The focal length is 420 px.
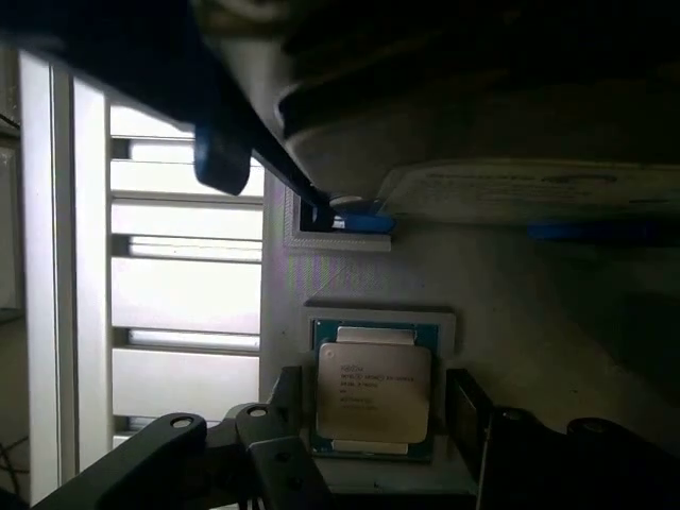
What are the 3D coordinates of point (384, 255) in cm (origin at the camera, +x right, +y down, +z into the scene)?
(1.8, -0.2, 16.4)

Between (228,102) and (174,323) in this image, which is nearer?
(228,102)

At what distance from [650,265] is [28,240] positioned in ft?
0.827

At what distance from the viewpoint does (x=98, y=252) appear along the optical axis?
176 mm

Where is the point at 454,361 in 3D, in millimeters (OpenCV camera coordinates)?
(46, 41, 166)

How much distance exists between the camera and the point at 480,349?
0.166m

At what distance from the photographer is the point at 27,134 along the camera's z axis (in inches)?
6.68

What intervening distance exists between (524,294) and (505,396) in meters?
0.042

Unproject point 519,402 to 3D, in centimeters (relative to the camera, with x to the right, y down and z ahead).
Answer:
(7.2, 5.7, 16.7)

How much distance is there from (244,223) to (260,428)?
0.315ft

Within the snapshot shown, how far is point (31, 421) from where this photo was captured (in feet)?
0.599

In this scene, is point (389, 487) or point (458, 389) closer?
point (458, 389)

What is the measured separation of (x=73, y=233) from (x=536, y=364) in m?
0.200

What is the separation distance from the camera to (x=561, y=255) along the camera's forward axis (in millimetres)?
162

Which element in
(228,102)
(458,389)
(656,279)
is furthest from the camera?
(656,279)

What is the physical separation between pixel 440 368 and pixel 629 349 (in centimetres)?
7.4

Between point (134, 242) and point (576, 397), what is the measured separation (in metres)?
0.193

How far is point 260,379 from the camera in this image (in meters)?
0.172

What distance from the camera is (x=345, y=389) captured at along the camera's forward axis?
0.511ft

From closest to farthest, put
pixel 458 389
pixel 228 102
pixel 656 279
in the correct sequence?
pixel 228 102, pixel 458 389, pixel 656 279

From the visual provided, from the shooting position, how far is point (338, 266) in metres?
0.165

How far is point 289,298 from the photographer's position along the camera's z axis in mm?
167
